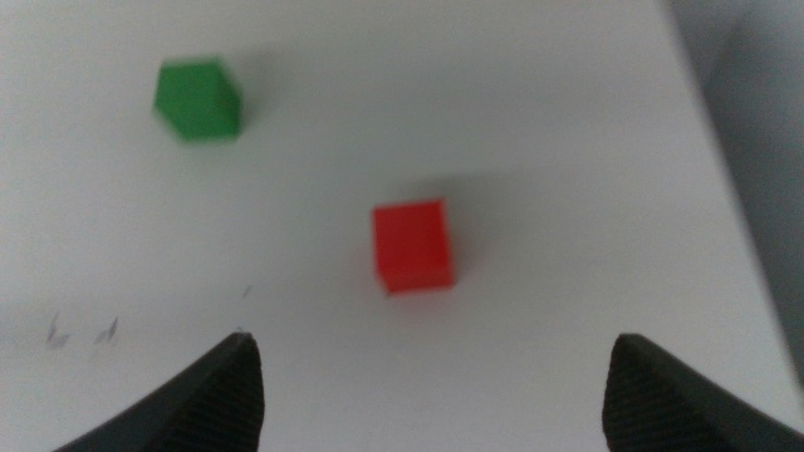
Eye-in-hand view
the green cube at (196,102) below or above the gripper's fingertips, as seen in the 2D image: above
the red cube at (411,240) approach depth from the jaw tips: 0.246 m
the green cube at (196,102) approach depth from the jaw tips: 0.352 m
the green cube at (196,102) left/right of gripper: left
